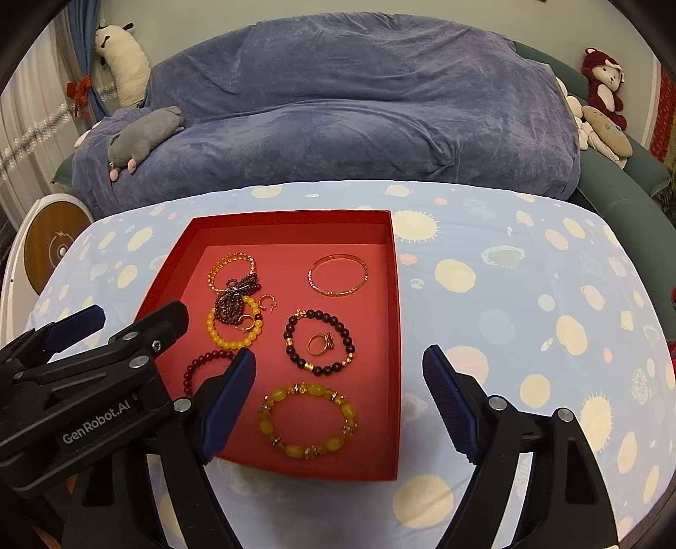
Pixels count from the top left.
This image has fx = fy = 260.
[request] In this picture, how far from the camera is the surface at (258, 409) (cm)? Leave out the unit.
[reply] 18.9
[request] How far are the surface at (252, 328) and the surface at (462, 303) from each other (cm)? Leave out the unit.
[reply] 20.8
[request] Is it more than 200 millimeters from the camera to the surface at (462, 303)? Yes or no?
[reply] Yes
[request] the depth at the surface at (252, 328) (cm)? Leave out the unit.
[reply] 23.9
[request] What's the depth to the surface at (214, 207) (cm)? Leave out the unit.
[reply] 38.7
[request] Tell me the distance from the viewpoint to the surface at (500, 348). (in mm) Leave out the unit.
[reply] 207
